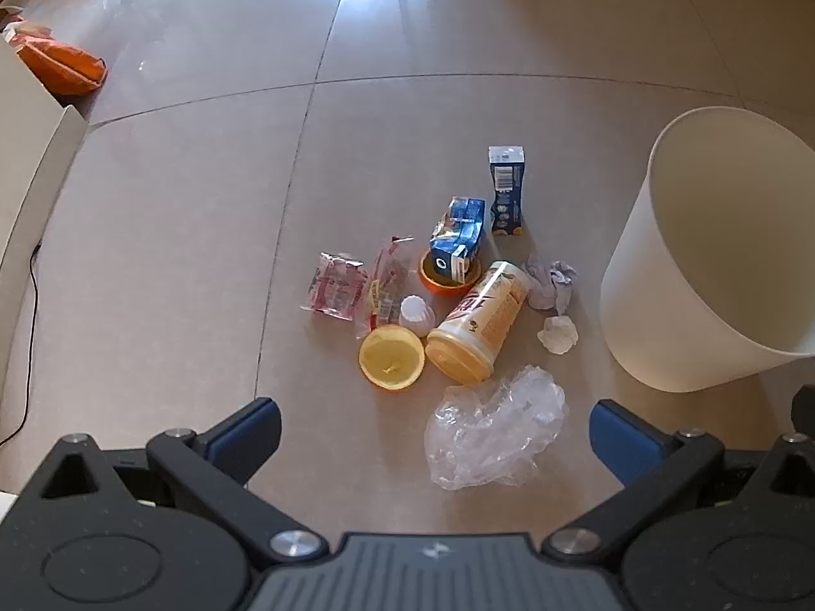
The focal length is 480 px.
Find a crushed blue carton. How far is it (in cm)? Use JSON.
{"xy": [457, 237], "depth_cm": 58.4}
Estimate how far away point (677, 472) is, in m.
0.080
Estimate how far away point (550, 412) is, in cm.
50.7
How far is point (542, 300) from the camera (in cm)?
60.3
